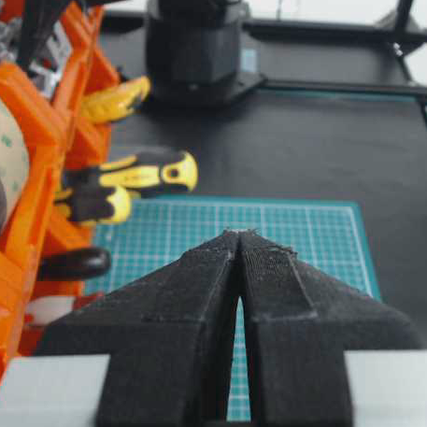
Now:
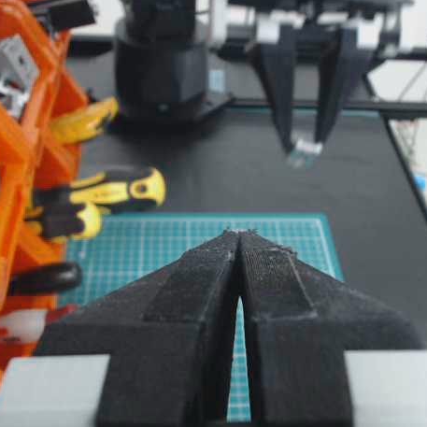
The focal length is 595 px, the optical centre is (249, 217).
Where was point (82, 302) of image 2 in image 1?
[108, 288]
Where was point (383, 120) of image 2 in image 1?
[419, 105]
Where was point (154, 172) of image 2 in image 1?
[186, 156]
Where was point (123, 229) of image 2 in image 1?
[151, 212]
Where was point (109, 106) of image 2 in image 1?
[141, 86]
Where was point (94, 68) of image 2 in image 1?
[125, 45]
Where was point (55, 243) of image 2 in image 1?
[84, 227]
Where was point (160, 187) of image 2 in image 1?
[192, 172]
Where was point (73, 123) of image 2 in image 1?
[104, 103]
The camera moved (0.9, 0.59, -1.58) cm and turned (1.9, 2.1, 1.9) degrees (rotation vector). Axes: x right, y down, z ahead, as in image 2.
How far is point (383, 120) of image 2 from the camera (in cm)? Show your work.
In image 1: (419, 105)
Lens distortion: small
Corrected for the turn = (419, 105) rotated by (-1.9, -2.1, -1.9) degrees = (391, 121)
Disparity in x = 391 - 383 = 8 px, too small to triangulate
Depth by eye ≈ 86.8 cm
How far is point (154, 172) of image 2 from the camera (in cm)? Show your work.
In image 1: (186, 156)
Lens distortion: small
Corrected for the turn = (186, 156) rotated by (-1.9, -2.1, -1.9) degrees = (162, 178)
Disparity in x = 162 - 154 = 8 px, too small to triangulate
Depth by eye ≈ 43.7 cm
